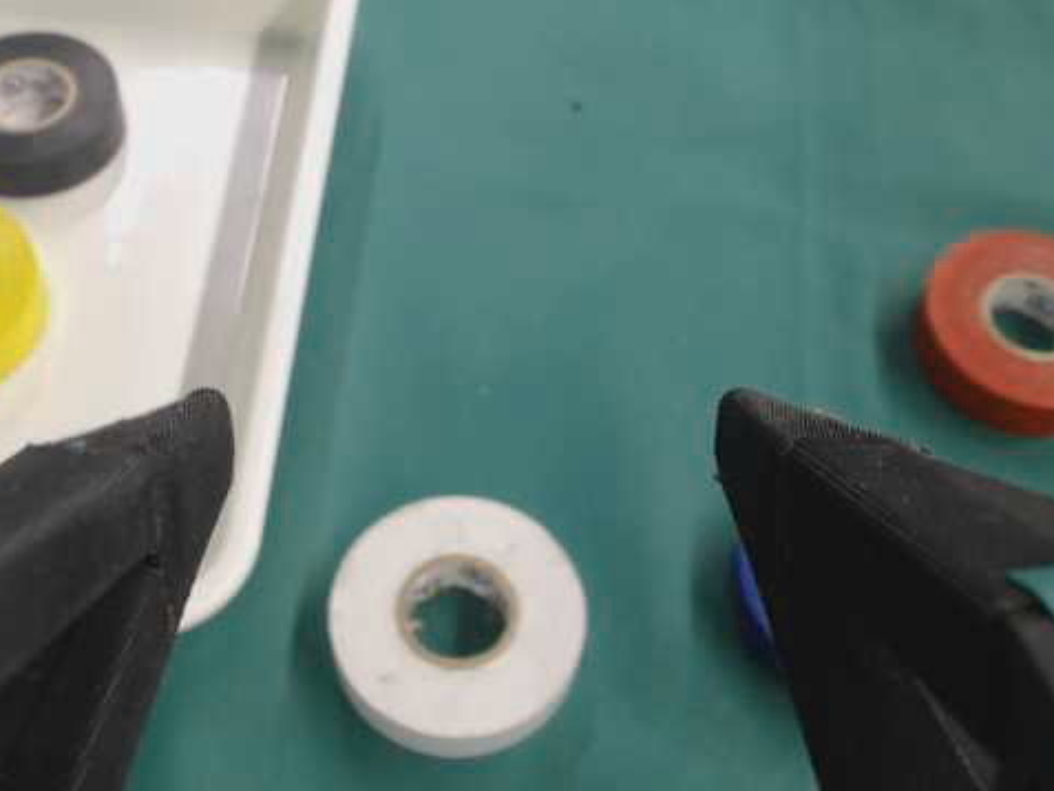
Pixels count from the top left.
- Across, is the white roll at (443, 705) bigger than 140 millimeters?
- no
- How much distance separates the camera from the black tape roll at (25, 109)? No need to be exact.
- 507 millimeters
